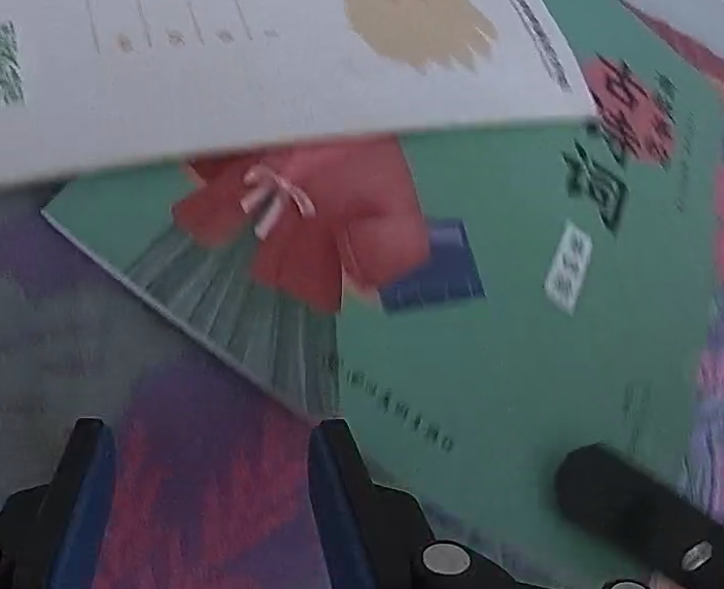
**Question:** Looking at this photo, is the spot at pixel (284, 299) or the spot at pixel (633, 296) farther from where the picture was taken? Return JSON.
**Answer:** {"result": "spot at pixel (633, 296)"}

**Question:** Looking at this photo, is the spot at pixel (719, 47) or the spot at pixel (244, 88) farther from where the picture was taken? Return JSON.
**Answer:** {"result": "spot at pixel (719, 47)"}

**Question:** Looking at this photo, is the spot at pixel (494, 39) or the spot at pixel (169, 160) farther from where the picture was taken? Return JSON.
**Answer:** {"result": "spot at pixel (494, 39)"}

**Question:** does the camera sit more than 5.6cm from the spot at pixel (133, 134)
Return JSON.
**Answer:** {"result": true}

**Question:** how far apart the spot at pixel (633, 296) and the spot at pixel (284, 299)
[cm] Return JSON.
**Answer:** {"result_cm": 12.5}

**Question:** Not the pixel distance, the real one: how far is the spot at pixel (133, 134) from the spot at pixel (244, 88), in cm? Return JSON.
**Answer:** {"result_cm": 3.2}

